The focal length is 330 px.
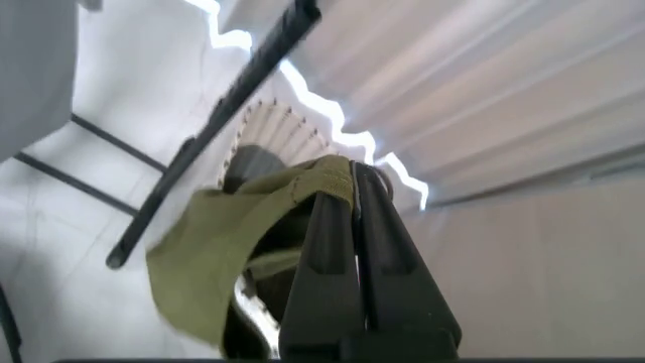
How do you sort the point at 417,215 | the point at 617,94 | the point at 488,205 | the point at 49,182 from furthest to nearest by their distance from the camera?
the point at 417,215 → the point at 488,205 → the point at 617,94 → the point at 49,182

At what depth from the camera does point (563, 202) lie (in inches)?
40.40

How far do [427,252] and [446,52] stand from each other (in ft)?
2.390

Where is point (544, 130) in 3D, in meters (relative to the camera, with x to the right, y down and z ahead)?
(0.777, -0.170, 1.122)

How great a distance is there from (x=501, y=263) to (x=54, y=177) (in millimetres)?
1266

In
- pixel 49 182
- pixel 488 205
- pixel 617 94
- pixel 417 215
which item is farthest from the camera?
pixel 417 215

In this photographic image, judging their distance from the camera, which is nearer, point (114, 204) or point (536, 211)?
point (114, 204)

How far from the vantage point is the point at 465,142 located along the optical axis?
1.280 metres

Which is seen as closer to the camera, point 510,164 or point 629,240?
point 629,240

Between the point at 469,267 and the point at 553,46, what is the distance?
0.721 metres

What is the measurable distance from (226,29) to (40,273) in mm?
887

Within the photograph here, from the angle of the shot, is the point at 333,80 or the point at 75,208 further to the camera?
the point at 333,80

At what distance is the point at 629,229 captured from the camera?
857 millimetres

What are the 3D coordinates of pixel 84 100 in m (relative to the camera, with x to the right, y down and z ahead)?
(-0.613, -0.205, 0.836)

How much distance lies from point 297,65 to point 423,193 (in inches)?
31.62

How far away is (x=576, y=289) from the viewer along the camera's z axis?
0.856 meters

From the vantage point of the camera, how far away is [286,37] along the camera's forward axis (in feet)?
1.208

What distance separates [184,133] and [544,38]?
106.4 cm

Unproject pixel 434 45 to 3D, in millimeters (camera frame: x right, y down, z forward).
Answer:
(354, -415, 1009)

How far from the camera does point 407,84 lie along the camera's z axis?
1145mm

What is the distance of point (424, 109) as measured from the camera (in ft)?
3.972

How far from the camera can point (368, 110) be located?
1299 mm

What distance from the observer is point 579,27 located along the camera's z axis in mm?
853
